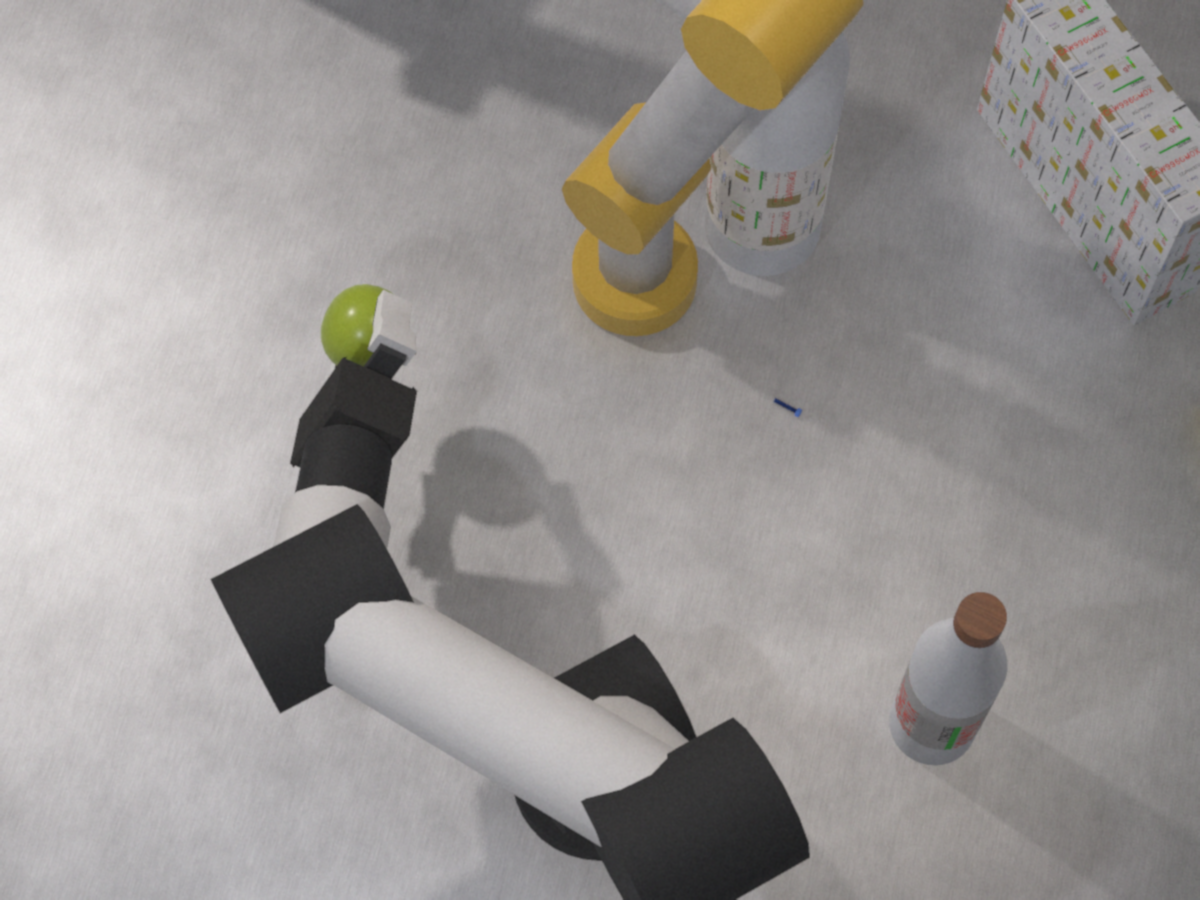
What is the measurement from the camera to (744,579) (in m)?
1.627

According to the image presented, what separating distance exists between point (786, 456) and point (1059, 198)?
0.942 ft

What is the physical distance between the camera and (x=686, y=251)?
1689 mm

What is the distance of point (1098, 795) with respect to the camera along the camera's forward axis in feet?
5.137

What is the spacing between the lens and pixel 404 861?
1551mm

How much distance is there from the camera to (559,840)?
152.3 cm

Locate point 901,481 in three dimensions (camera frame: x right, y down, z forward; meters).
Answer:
(0.217, 0.023, 1.656)

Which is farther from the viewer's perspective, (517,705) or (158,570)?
(158,570)

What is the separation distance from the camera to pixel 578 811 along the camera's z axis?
130.0cm

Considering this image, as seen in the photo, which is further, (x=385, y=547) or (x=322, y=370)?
(x=322, y=370)

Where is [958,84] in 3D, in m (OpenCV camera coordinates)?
(0.278, -0.283, 1.784)

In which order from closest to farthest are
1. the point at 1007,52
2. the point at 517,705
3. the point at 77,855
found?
the point at 517,705, the point at 77,855, the point at 1007,52

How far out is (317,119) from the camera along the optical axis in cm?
177.5

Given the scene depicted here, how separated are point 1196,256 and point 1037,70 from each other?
0.174 m

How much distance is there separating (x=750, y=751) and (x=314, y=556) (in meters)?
0.286

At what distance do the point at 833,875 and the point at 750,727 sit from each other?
0.116 metres

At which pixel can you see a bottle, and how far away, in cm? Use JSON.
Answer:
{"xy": [778, 174], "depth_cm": 157.9}

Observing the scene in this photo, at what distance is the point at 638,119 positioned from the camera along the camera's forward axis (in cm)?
147.0
